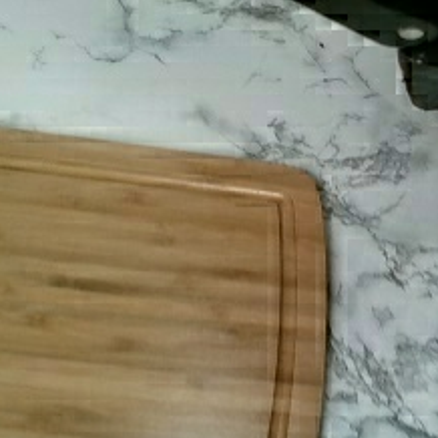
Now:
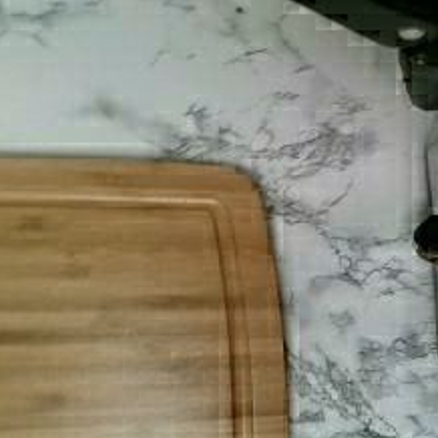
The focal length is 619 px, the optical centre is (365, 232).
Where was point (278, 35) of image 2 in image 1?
[352, 67]
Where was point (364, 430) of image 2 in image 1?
[393, 418]
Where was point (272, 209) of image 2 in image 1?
[331, 211]
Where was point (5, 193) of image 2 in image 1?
[116, 172]
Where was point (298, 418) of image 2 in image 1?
[333, 397]
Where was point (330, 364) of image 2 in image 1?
[368, 353]
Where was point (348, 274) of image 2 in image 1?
[393, 274]
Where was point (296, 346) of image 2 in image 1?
[339, 332]
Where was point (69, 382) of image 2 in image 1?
[143, 331]
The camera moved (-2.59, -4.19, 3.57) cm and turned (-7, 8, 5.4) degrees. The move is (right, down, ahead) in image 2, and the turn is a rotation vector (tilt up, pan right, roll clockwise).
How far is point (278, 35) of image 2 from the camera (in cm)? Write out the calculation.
In image 1: (352, 67)
Lens distortion: small
With the camera's turn undone = (352, 67) rotated by (7, -8, -5.4) degrees = (242, -14)
Disparity in y = -14 - 35 = -49 px
Pixels from centre = -14 - 232 = -246 px
Depth = (focal length · move down - pixels from centre · move ahead) / disparity = (619 · (-4.19) - (-246) · 3.57) / (-49) = (-2593.61 - (-878.22)) / (-49) = -1715.39 / (-49) = 35.0 cm
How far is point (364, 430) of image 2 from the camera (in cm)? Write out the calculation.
In image 1: (393, 418)
Lens distortion: small
With the camera's turn undone = (393, 418) rotated by (7, -8, -5.4) degrees = (320, 339)
Disparity in y = 339 - 430 = -91 px
Pixels from centre = 339 - 232 = 107 px
Depth = (focal length · move down - pixels from centre · move ahead) / disparity = (619 · (-4.19) - 107 · 3.57) / (-91) = (-2593.61 - 381.99) / (-91) = -2975.6 / (-91) = 32.7 cm
